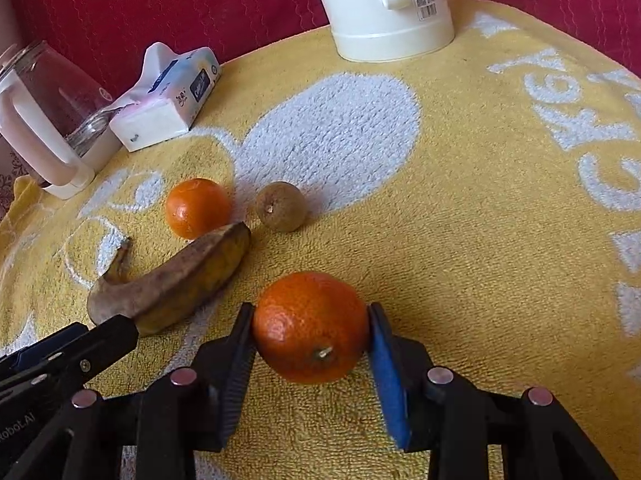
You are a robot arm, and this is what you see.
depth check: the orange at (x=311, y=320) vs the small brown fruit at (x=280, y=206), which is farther small brown fruit
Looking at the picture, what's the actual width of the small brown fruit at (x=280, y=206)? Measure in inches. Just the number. 1.0
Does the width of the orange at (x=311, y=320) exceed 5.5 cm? no
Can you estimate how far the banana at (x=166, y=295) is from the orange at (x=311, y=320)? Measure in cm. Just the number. 8.9
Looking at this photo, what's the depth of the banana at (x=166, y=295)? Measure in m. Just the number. 0.154
